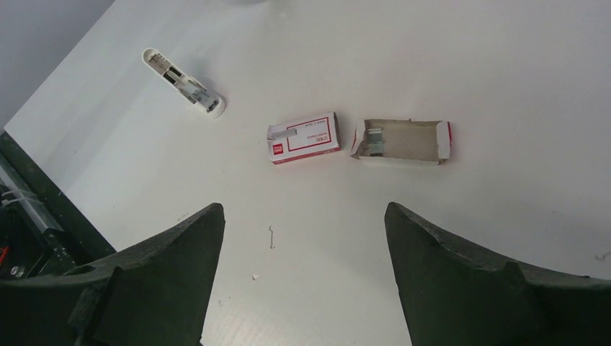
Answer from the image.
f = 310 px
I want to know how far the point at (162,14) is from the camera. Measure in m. Depth: 0.511 m.
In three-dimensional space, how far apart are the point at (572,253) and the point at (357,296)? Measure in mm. My estimate is 145 mm.
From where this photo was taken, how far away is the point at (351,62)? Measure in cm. 32.9 cm, roughly.
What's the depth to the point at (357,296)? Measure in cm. 23.4 cm or so.
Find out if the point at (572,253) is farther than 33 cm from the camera Nope.
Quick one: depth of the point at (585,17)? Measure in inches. Looks like 10.3 in.
